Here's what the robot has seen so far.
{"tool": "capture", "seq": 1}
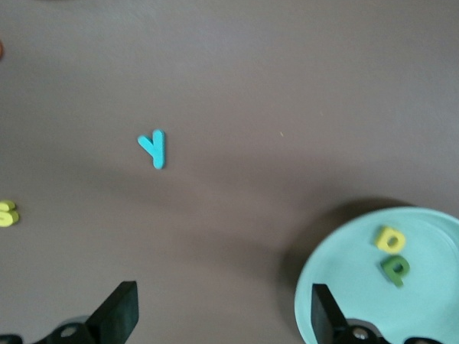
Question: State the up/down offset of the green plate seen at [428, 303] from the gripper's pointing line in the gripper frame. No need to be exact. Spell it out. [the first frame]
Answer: nine centimetres down

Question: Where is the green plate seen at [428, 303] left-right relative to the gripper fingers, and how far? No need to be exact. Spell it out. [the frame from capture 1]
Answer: twenty-one centimetres right

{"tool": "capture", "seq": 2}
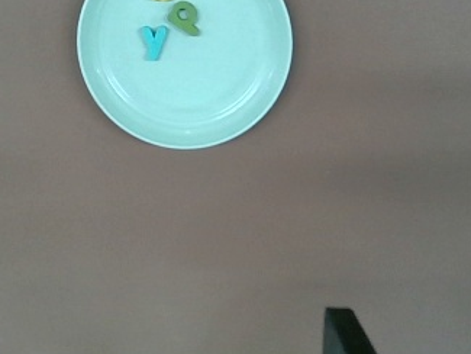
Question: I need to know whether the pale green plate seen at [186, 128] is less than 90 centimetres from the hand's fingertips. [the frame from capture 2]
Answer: yes

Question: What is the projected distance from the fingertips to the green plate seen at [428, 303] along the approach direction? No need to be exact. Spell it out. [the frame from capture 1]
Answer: fourteen centimetres

